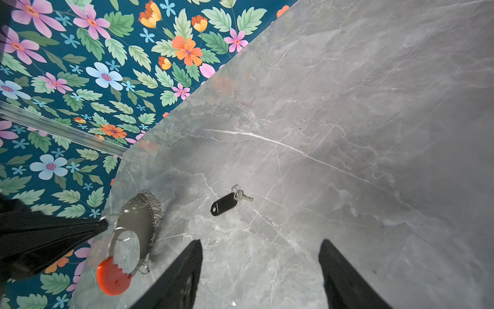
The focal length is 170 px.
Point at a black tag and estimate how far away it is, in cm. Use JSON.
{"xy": [225, 203], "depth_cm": 26.9}
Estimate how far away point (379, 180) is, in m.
0.165
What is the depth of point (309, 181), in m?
0.206
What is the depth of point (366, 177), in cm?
17.2
